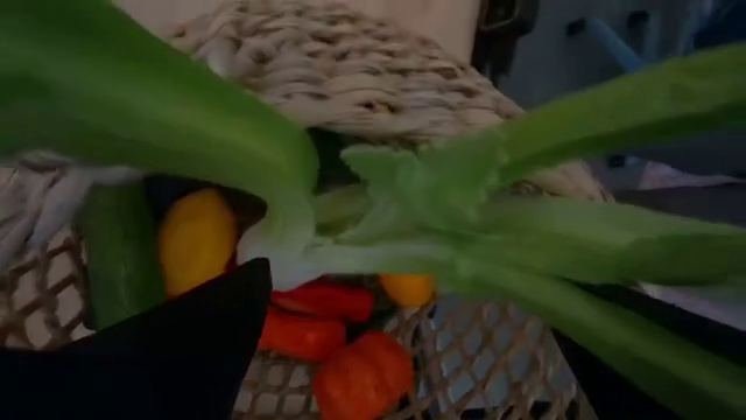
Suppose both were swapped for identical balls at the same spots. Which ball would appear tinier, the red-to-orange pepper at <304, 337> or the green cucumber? the red-to-orange pepper
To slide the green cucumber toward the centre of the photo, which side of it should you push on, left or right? left
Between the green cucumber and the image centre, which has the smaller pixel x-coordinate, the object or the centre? the object
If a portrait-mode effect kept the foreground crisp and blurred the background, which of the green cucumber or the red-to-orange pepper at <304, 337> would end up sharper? the green cucumber
